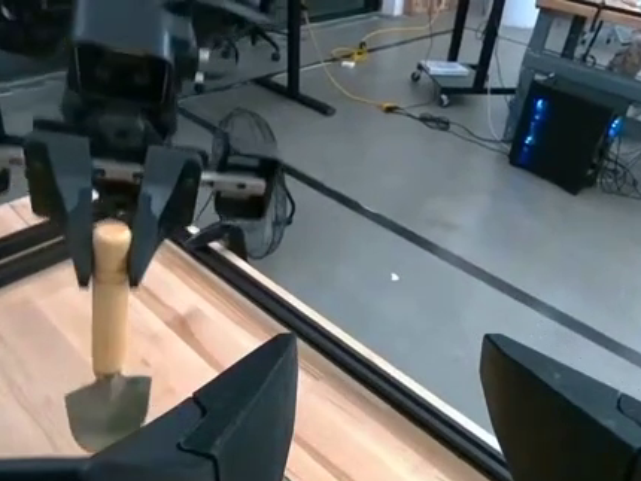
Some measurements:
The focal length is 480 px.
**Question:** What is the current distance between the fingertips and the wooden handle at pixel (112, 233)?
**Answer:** The gap is 17.9 cm.

